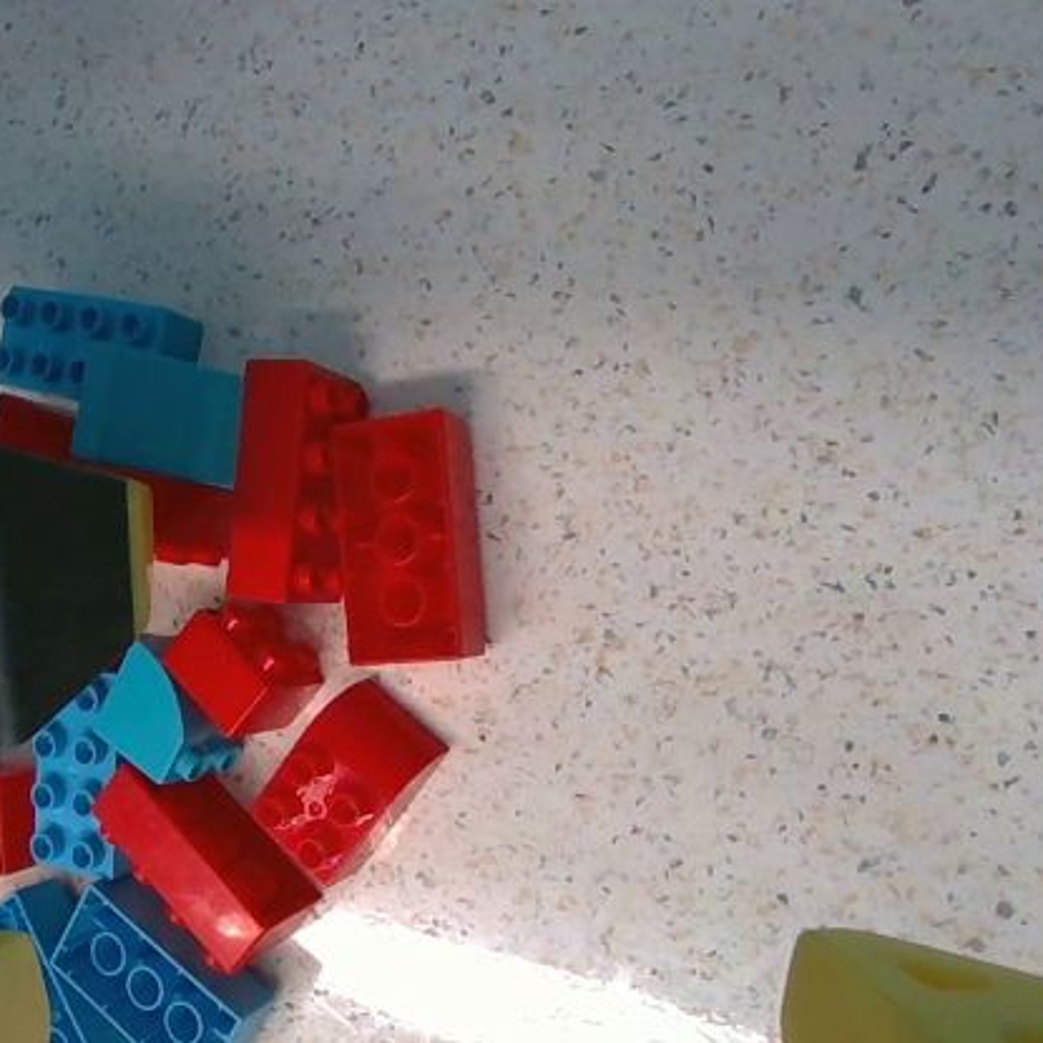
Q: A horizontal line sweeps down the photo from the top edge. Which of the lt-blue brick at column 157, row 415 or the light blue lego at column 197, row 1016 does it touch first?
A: The lt-blue brick
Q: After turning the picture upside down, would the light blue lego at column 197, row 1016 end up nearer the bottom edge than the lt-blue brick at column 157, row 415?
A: No
